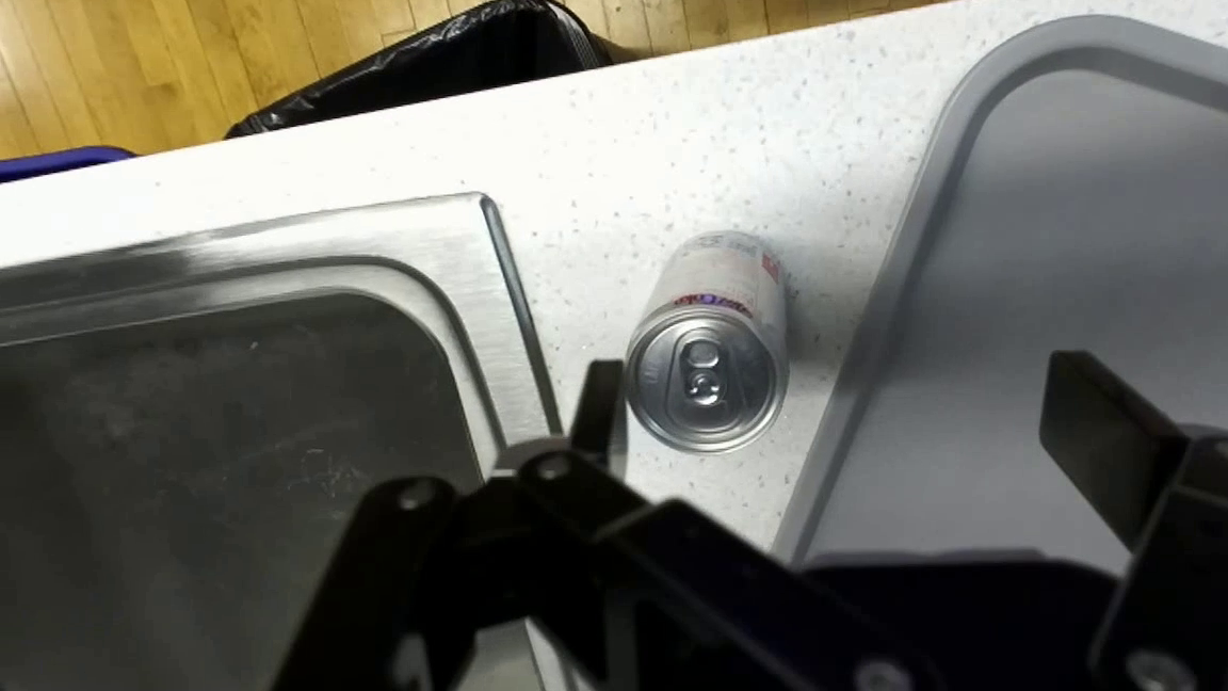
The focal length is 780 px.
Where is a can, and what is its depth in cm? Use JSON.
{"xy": [708, 342], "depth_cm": 25.6}
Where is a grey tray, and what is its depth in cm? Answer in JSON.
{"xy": [1134, 220], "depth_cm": 32.9}
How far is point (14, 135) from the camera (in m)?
1.293
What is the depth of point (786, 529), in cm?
37.8
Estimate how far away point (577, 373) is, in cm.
38.0
